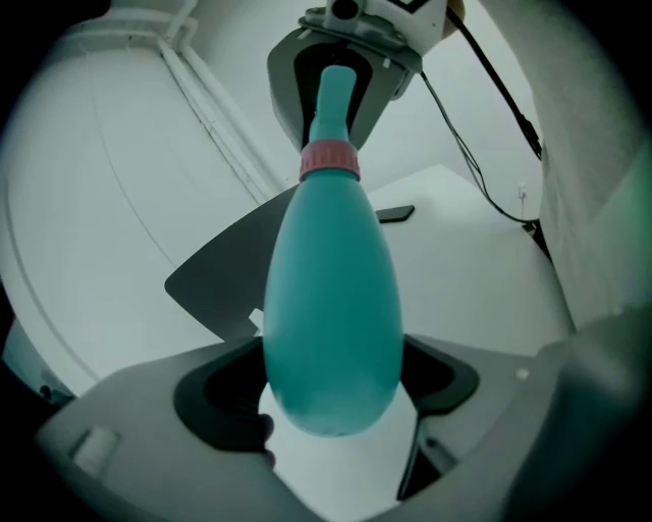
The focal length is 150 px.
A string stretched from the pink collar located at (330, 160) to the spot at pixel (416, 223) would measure 36.7 cm.
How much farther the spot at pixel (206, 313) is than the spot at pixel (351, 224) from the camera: 20.1 cm.
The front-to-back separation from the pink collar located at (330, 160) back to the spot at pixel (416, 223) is 28.6 cm.
